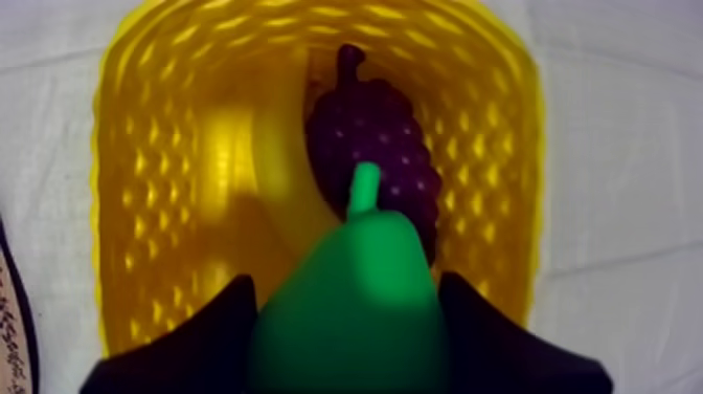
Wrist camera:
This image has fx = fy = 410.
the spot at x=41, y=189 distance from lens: 0.210 m
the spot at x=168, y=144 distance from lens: 0.170 m
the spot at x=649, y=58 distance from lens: 0.284 m
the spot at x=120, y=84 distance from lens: 0.126 m
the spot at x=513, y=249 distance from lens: 0.181 m
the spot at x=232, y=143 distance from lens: 0.223 m
